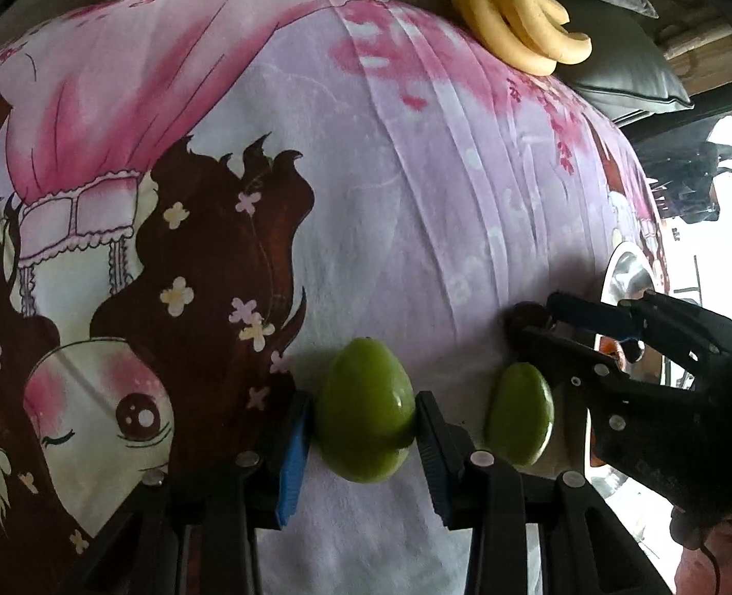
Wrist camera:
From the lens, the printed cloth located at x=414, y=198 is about 16 cm away.
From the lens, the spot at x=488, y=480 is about 6 cm away.
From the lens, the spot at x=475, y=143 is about 19 cm away.
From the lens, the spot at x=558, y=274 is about 21 cm away.
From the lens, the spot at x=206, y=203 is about 12 cm away.
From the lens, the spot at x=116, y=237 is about 10 cm away.
